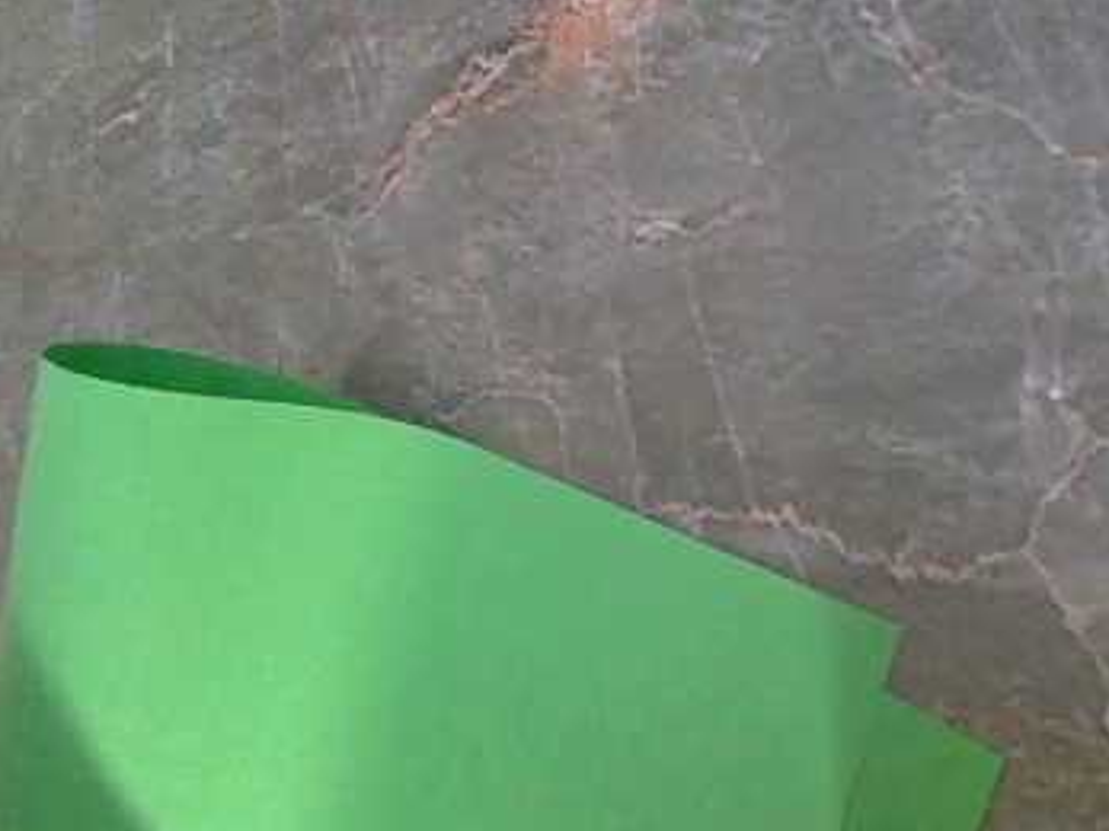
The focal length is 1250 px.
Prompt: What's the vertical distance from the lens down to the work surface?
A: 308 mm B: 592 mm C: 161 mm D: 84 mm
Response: D

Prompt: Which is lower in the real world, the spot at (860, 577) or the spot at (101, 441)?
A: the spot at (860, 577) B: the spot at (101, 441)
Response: A

